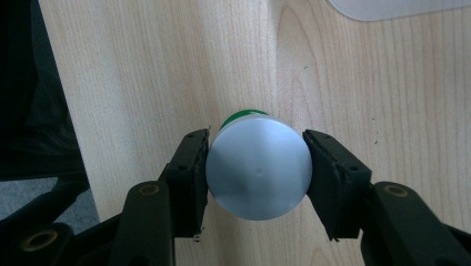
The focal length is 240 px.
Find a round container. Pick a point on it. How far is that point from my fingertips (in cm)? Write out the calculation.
Where the fingertips would meet: pixel (254, 146), depth ≈ 11.2 cm
Round container: pixel (259, 163), depth ≈ 8.5 cm
Forward = object depth - fingertip depth = 8.5 - 11.2 = -2.7 cm
Right of the fingertips ≈ 0.0 cm
Down from the fingertips ≈ 0.4 cm
Distance = √(forward² + right² + down²) = √((-2.7)² + 0.0² + 0.4²) = 2.7 cm
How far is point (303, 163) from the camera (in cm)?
8.7
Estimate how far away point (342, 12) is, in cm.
13.0
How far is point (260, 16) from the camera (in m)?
0.131
